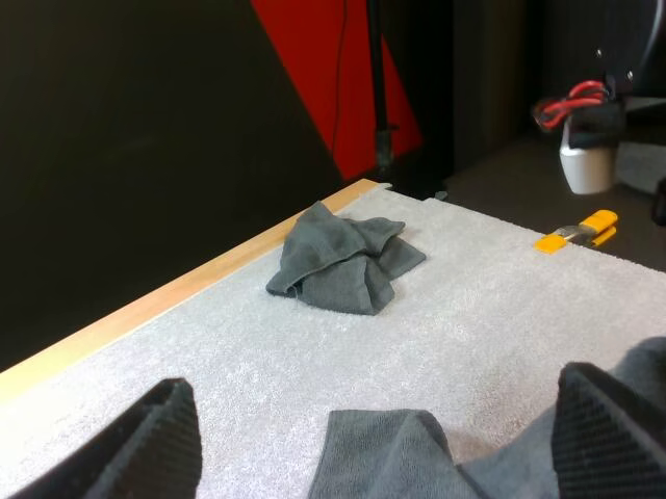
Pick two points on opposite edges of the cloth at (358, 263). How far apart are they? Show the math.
True size ~ 15.3 cm
Endpoints: (284, 246), (401, 274)
Size in the image = sqrt((401 - 284)**2 + (274 - 246)**2) = 120 px
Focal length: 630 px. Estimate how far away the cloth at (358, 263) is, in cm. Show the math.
Distance from the camera = focal length * true size / size in the image = 630 * 15.3 / 120 = 80.3 cm
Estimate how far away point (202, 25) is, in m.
1.246
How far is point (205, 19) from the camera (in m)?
1.248
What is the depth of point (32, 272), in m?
1.154
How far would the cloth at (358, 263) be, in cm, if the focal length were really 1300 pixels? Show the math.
Distance from the camera = focal length * true size / size in the image = 1300 * 15.3 / 120 = 165.8 cm
